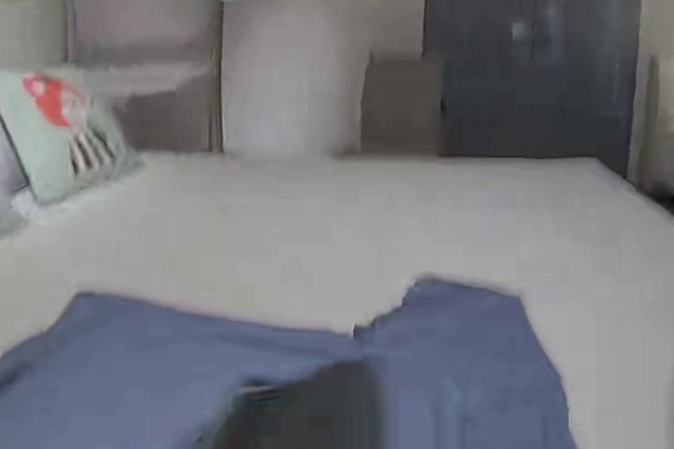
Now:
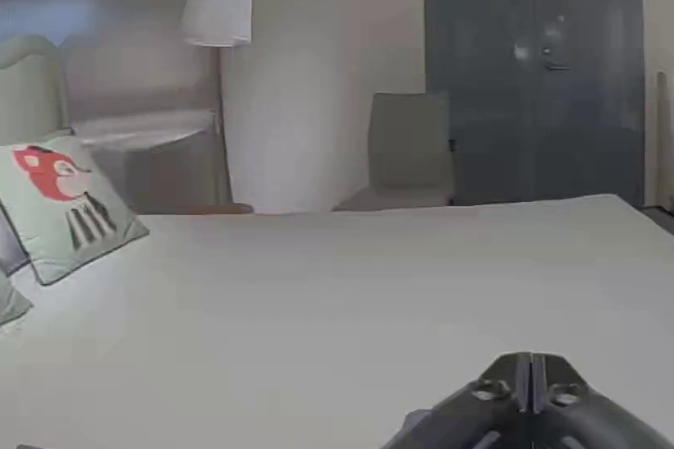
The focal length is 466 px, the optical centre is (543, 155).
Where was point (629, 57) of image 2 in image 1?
[624, 38]
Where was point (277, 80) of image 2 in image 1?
[277, 35]
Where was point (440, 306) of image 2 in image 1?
[419, 237]
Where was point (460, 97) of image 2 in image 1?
[455, 64]
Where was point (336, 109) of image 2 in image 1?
[332, 67]
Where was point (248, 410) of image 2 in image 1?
[232, 309]
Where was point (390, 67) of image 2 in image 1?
[388, 31]
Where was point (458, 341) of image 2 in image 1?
[432, 266]
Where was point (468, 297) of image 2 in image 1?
[445, 232]
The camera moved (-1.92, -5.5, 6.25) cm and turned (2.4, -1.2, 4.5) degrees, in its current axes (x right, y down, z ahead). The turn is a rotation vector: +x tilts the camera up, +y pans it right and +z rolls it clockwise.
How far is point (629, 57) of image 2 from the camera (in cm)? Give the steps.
Match in image 1: (624, 38)
Lens distortion: small
With the camera's turn undone = (624, 38) rotated by (-2.4, 1.2, -4.5) degrees = (625, 52)
Disparity in y = 52 - 57 = -5 px, too small to triangulate
Depth ≈ 306.5 cm
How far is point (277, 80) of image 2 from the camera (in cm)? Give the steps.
Match in image 1: (277, 35)
Lens distortion: too large to triangulate
Depth ≈ 261.1 cm
